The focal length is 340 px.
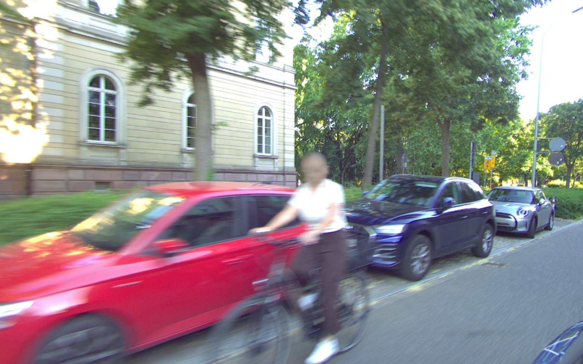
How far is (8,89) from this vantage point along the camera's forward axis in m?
14.5

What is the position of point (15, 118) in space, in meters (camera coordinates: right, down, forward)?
(-12.21, -2.72, 14.63)

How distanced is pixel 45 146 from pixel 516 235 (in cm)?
1839

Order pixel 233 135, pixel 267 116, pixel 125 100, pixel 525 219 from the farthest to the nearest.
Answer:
pixel 267 116, pixel 233 135, pixel 125 100, pixel 525 219

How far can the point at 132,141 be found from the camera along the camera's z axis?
17488 mm

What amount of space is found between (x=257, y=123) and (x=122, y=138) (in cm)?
878

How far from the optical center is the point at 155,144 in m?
18.3

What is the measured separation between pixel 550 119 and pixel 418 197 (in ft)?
96.1

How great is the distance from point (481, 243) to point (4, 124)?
60.1 feet

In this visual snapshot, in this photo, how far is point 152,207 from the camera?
10.1 feet

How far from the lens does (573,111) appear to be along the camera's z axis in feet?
88.1

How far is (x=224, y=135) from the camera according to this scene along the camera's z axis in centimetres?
2127

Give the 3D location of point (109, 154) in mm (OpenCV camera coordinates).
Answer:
(-9120, -1325, 16754)

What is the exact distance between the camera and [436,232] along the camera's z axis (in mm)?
5785

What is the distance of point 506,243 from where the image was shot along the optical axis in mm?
8797

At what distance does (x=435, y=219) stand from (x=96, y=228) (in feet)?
16.0

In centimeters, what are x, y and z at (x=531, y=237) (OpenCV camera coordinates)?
(673, 150, 969)

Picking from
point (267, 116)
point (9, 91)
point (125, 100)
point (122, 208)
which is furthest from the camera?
point (267, 116)

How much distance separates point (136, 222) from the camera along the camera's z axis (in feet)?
9.86

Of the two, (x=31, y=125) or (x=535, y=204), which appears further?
(x=31, y=125)

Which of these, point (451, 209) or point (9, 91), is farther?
point (9, 91)

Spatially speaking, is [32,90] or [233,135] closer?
[32,90]

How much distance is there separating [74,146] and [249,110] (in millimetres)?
10520
